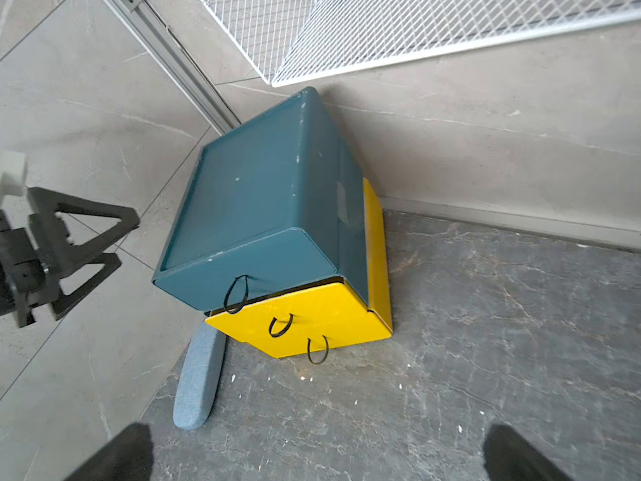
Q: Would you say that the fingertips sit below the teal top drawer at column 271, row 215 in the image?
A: yes
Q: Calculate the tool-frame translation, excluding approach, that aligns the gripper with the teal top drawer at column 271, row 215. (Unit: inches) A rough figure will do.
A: left by 2 in, down by 1 in
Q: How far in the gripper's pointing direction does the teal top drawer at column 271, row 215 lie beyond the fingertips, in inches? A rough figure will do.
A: 9 in
